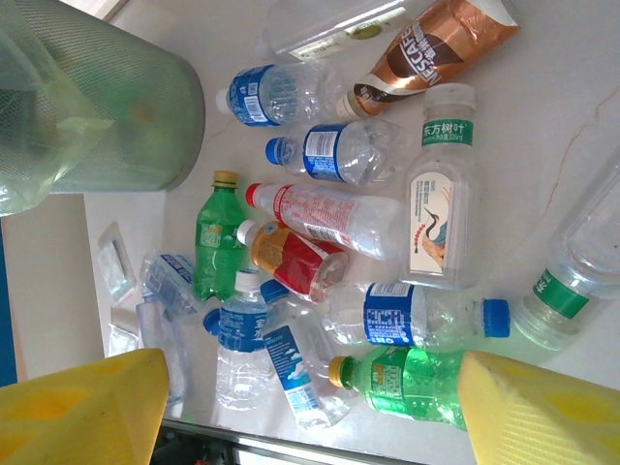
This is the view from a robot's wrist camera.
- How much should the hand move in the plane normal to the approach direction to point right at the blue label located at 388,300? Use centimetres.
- It's 6.6 centimetres right and 12.6 centimetres down.
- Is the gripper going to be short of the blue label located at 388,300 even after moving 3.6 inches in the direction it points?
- yes
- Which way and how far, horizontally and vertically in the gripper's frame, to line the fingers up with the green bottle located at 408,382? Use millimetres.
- It's 80 millimetres right and 180 millimetres down.
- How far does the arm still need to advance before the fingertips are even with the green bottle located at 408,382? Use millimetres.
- About 157 millimetres, forward only.
